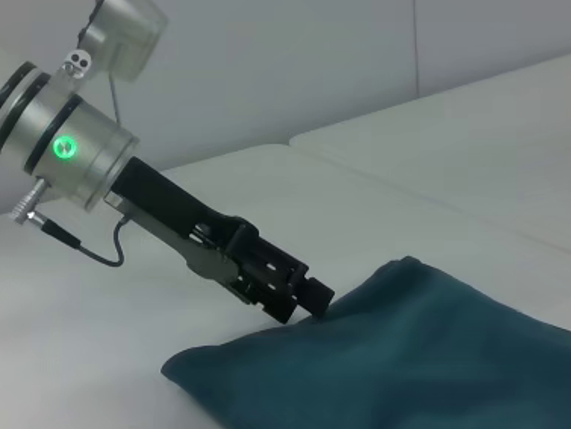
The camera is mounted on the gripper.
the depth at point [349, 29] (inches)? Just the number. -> 42
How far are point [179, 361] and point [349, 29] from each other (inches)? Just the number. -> 23
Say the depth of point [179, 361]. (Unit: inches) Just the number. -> 23
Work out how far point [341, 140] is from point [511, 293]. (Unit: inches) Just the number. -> 16
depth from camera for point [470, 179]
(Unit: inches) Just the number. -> 34
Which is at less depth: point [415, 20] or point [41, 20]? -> point [41, 20]
